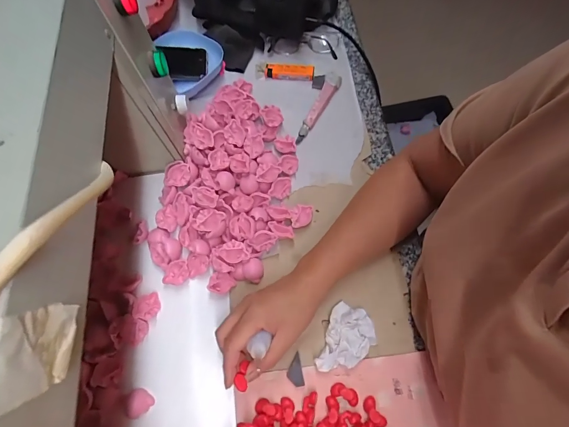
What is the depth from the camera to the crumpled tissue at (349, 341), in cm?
38.0
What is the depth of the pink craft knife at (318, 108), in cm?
50.5
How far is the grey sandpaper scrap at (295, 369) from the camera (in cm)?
37.6
